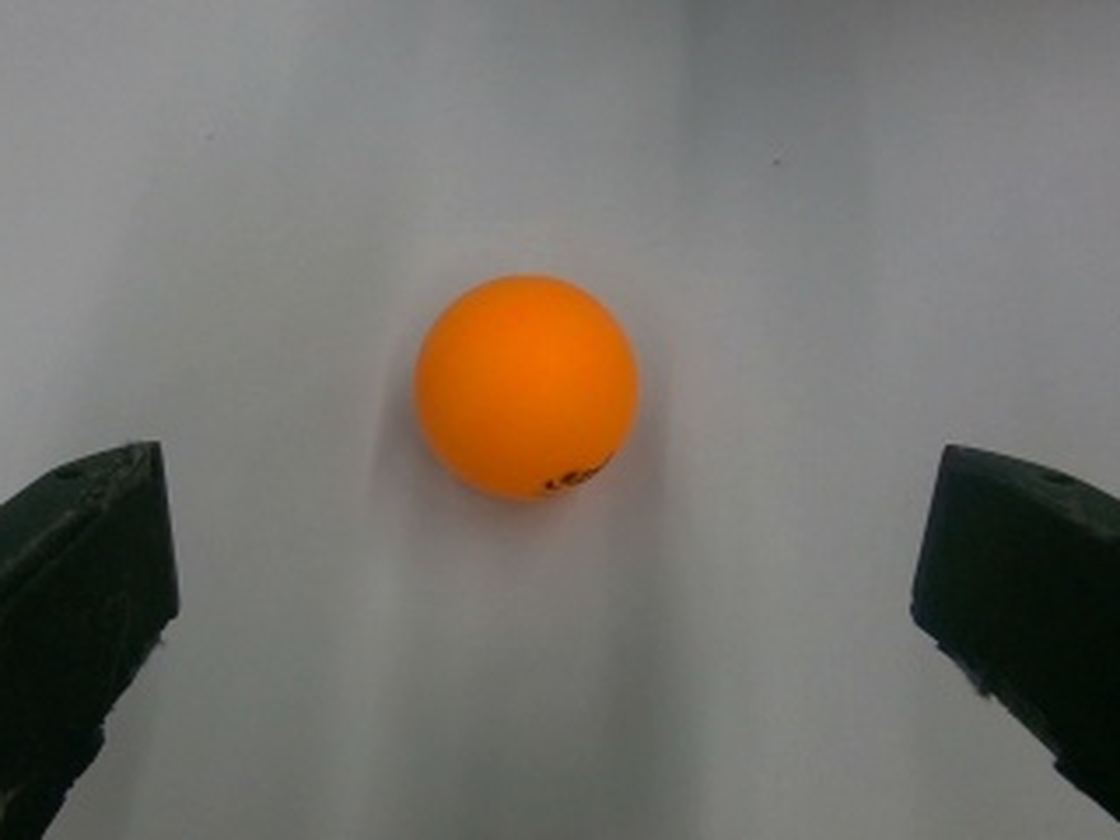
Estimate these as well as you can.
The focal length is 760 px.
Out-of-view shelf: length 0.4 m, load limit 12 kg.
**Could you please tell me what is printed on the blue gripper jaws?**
The gripper jaws are actually dark, nearly black, rather than blue, and no printing is visible on them.

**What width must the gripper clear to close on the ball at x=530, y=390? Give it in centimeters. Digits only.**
3.9

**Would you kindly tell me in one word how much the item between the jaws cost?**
Unknown

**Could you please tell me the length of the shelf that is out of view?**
It is 0.4 m.

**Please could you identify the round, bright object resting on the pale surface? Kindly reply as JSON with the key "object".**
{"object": "ball"}

